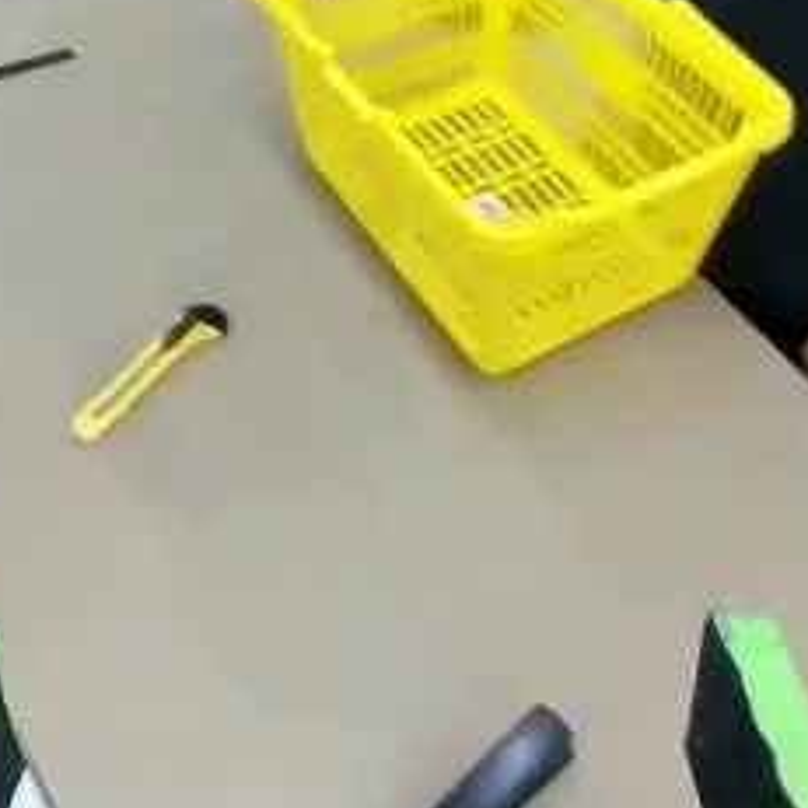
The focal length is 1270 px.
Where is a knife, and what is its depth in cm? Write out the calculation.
Location: (148, 372)
Edge pixels: (73, 433), (221, 310)
Apparent size = √((221 - 73)² + (433 - 310)²) = 192 px
Real size ≈ 14.5 cm
Depth = focal length · real size / apparent size = 1270 · 14.5 / 192 = 95.9 cm
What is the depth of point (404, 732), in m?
0.73
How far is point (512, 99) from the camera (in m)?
1.09
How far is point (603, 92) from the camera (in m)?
0.98
